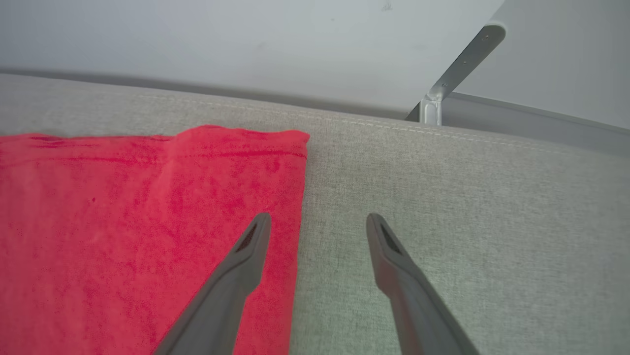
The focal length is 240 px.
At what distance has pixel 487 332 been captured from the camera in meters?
0.15

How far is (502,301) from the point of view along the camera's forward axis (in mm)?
154

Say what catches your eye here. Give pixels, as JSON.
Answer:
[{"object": "metal bracket", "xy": [457, 63]}]

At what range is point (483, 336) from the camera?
5.86 inches

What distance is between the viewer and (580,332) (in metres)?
0.15

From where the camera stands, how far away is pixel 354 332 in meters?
0.14

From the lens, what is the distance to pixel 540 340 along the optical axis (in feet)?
0.49
